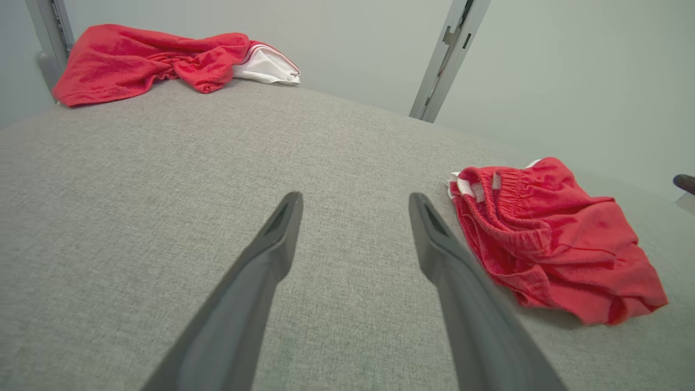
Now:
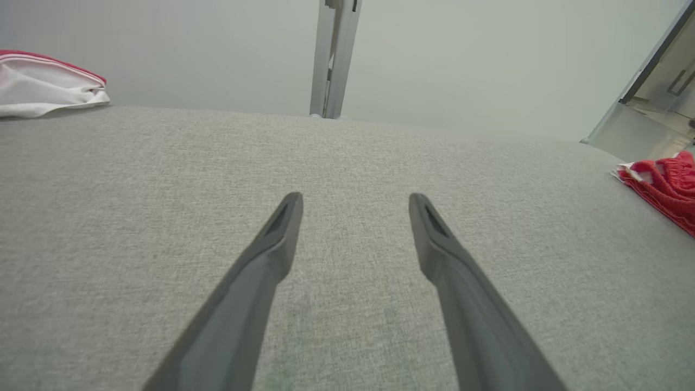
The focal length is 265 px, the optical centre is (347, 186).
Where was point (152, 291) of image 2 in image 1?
[354, 170]
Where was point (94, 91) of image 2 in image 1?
[294, 75]
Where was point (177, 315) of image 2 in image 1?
[366, 182]
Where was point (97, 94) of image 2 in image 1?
[295, 77]
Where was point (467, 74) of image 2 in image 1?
[552, 116]
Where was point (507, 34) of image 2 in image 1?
[598, 88]
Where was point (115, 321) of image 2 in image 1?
[341, 176]
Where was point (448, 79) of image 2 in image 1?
[533, 117]
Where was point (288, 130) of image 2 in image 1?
[407, 123]
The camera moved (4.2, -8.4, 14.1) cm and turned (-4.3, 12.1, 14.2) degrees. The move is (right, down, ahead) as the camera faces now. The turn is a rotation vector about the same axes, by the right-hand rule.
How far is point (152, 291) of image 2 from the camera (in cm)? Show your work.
Match in image 1: (354, 170)
Lens distortion: too large to triangulate
Depth by eye ≈ 12.9 cm
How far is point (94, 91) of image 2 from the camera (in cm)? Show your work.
Match in image 1: (294, 75)
Lens distortion: too large to triangulate
Depth by eye ≈ 27.8 cm
